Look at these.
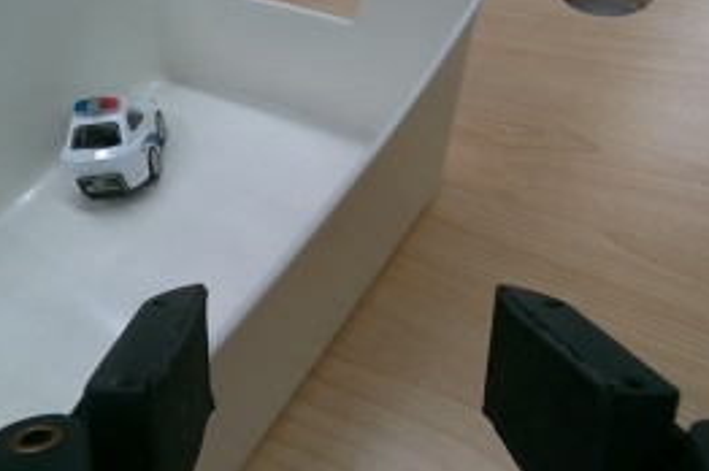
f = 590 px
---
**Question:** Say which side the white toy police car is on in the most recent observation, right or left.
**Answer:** left

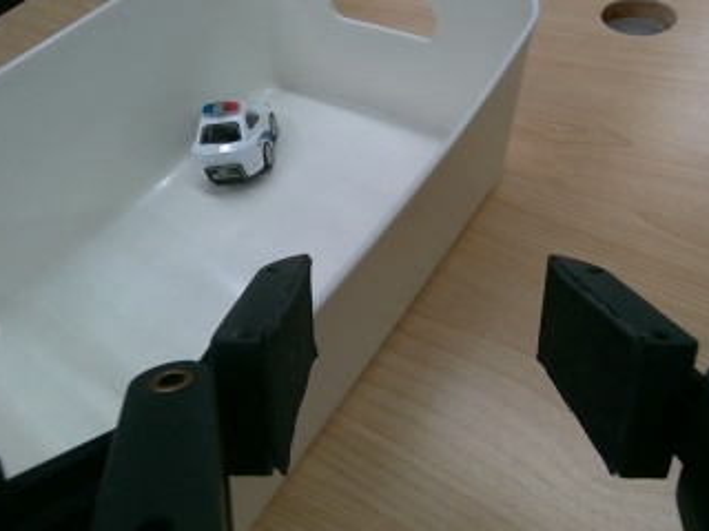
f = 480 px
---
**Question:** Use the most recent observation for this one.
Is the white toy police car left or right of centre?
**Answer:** left

